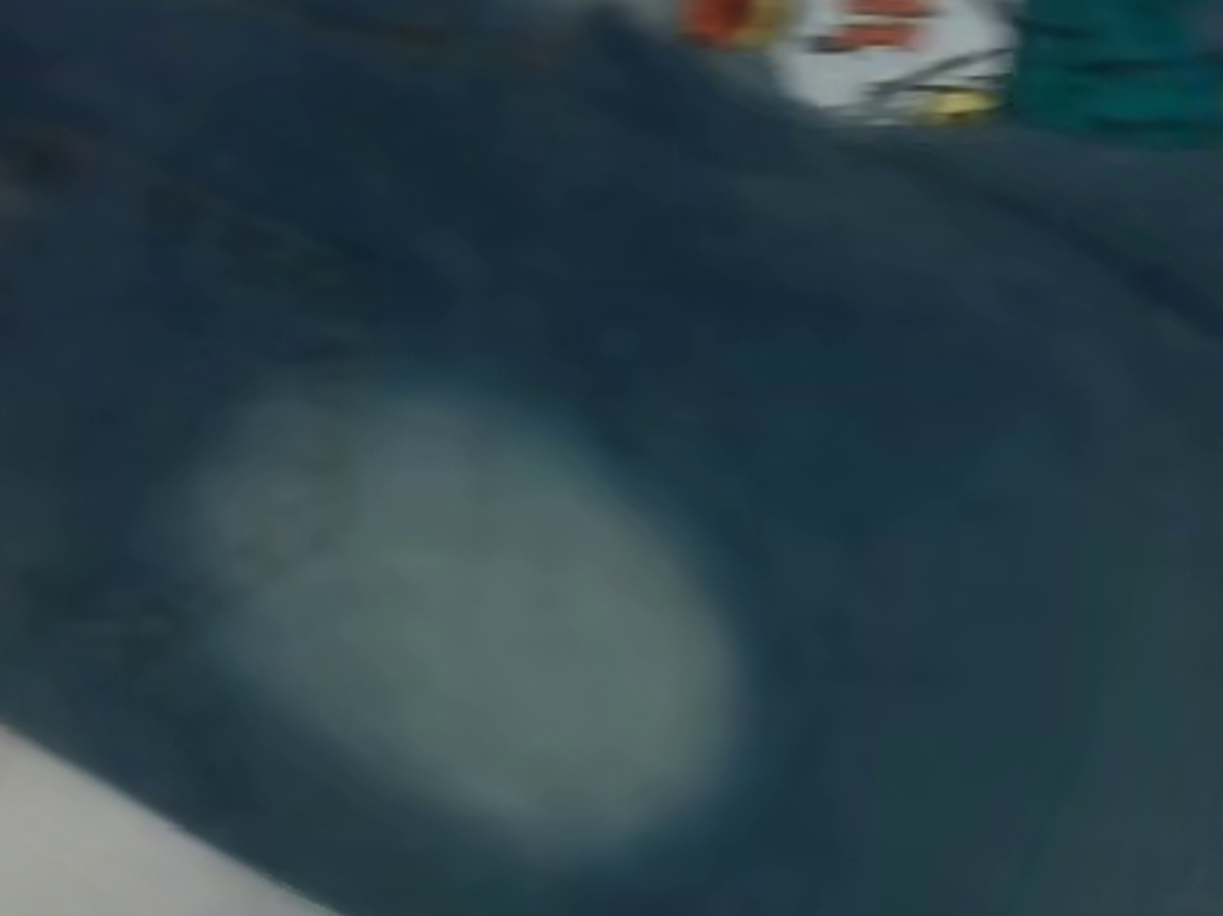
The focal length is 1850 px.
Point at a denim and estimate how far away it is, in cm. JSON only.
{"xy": [622, 521], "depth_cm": 45.4}
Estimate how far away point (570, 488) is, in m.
0.459
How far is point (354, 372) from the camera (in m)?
0.480
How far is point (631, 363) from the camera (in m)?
0.457
